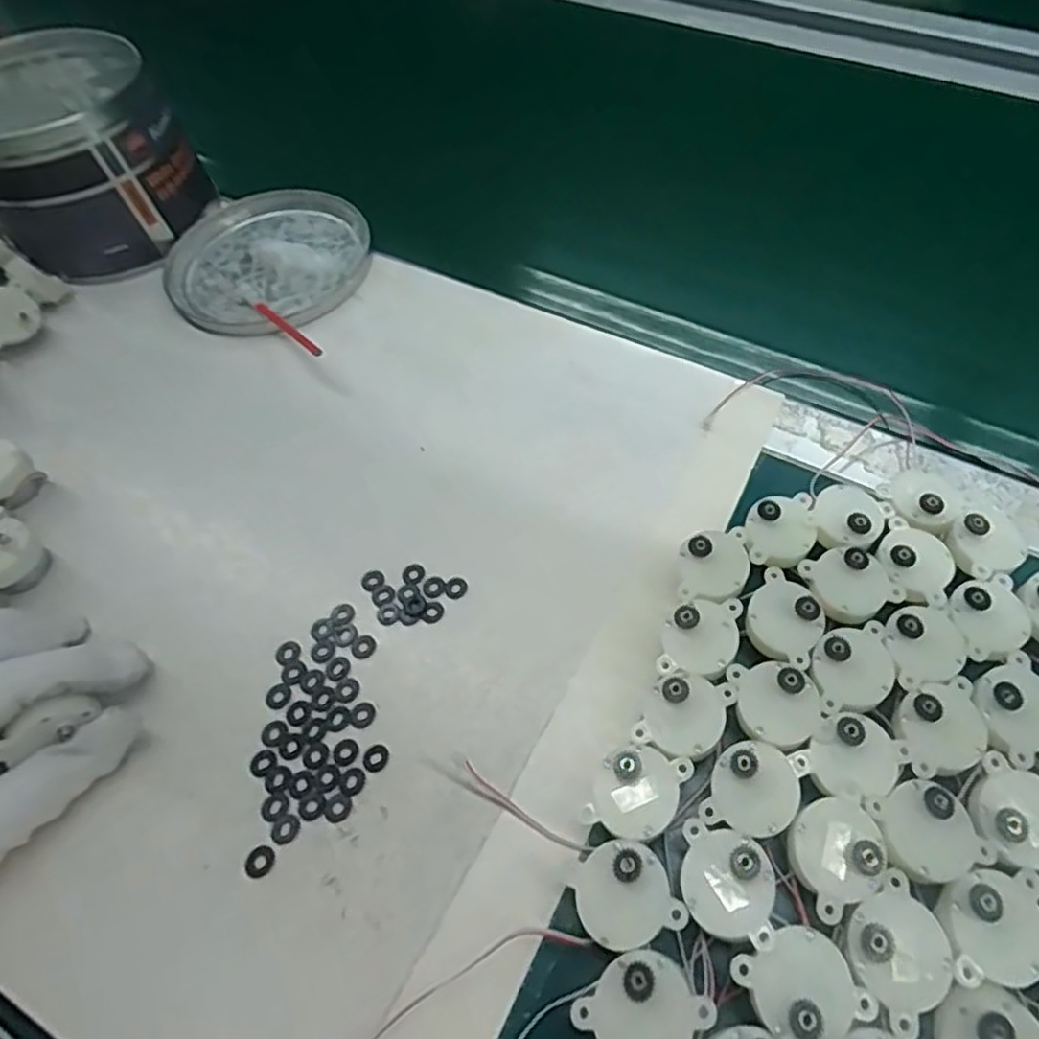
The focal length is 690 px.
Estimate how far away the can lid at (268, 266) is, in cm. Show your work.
Edge pixels: (165, 262), (371, 262)
Actual size ≈ 14.0 cm
Size in the image = 371 - 165 = 206 px
Depth = focal length × actual size / size in the image = 690 × 14.0 / 206 = 46.9 cm
